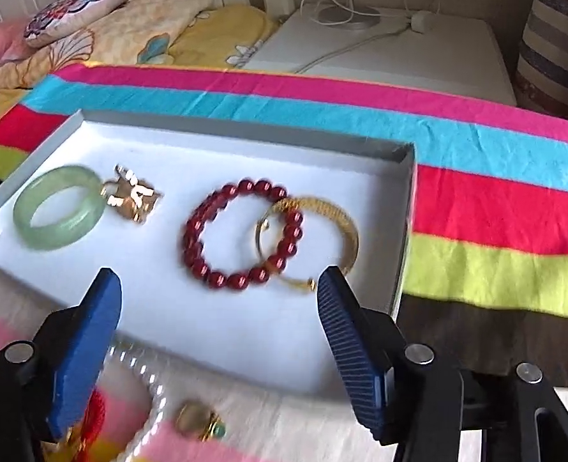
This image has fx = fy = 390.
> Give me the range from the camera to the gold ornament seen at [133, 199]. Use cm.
25.7 centimeters.
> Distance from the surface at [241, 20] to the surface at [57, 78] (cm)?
58.3 centimeters.
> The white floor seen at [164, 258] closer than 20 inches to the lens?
Yes.
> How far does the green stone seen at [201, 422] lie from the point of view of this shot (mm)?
171 millimeters.
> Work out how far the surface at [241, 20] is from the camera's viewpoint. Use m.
0.872 meters.
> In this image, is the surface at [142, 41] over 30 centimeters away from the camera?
Yes.
